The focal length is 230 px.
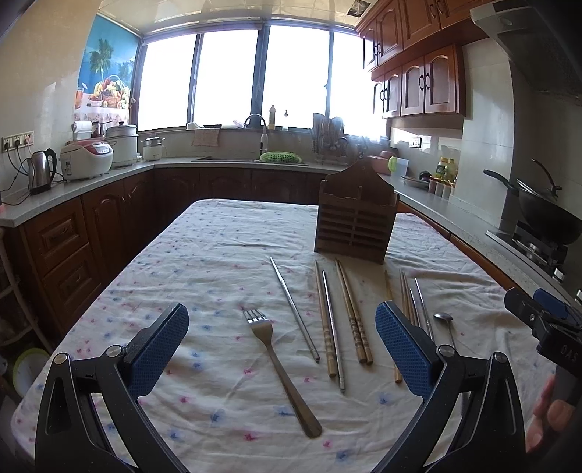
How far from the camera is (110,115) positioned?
1.38 meters

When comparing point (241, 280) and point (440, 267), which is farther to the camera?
point (440, 267)

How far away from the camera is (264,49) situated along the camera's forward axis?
1.61 meters

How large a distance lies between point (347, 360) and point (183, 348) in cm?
17.5

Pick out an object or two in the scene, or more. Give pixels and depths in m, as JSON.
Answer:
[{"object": "table", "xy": [225, 232], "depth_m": 0.491}, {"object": "wooden holder", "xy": [354, 221], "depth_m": 0.406}, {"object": "single metal chopstick", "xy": [294, 309], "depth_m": 0.282}, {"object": "spoon", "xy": [443, 317], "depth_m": 0.265}, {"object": "fork", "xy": [280, 368], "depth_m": 0.197}]

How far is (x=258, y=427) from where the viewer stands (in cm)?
13.5

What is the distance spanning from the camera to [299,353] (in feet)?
0.72

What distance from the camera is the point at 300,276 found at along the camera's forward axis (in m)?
0.36

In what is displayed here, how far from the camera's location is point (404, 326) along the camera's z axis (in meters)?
0.08

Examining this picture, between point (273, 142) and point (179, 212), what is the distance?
38.23 inches

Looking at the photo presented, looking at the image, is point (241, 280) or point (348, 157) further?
point (348, 157)

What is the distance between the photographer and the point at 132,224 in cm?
112.3

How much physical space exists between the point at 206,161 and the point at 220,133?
1.820 feet

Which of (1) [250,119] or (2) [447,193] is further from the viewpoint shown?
(1) [250,119]

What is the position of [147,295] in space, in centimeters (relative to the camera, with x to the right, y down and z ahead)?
(-19.9, 8.3, 26.3)

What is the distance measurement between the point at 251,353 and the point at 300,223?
401 millimetres

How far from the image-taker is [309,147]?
1.88m

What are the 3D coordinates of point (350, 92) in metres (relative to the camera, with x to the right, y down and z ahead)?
(0.586, -1.380, 1.814)
